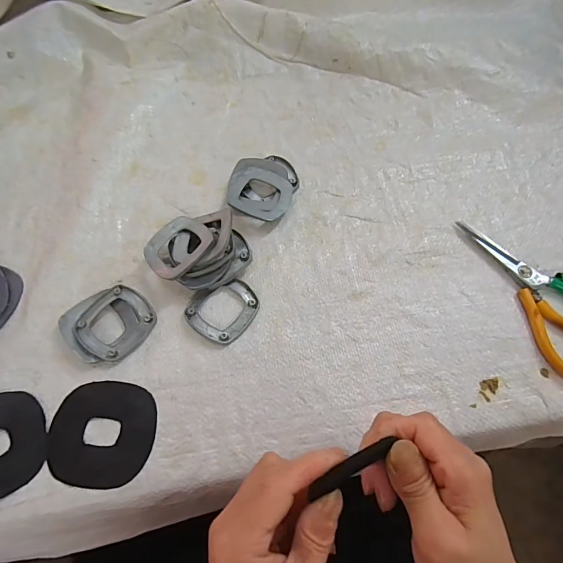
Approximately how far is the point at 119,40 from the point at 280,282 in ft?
1.259

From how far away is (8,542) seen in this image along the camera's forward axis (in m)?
0.274

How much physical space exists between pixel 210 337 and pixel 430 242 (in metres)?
0.234

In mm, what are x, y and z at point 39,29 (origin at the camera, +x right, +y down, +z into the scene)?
(-299, -310, 459)

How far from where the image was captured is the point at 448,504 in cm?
19.2

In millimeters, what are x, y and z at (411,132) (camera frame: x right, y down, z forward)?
(153, -176, 439)

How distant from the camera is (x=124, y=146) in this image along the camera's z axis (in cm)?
41.8

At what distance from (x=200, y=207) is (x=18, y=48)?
0.318m

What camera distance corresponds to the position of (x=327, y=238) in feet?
1.236

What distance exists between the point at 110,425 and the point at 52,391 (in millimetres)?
60

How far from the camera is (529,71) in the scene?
1.499ft

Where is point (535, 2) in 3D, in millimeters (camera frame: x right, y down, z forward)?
(371, -408, 544)

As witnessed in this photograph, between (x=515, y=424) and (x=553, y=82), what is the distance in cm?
41.9

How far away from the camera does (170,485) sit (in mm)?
282

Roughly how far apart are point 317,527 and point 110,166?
15.29 inches

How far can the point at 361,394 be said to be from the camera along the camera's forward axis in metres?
0.312

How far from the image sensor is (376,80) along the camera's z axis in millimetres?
474

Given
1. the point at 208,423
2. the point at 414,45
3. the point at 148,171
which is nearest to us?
the point at 208,423

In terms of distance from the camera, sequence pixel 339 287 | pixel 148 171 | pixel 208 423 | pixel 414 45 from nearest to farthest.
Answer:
pixel 208 423
pixel 339 287
pixel 148 171
pixel 414 45

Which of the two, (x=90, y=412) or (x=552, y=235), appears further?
(x=552, y=235)

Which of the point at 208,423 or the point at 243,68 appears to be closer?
the point at 208,423

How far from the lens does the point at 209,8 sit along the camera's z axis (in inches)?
18.54

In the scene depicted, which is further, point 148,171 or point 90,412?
point 148,171
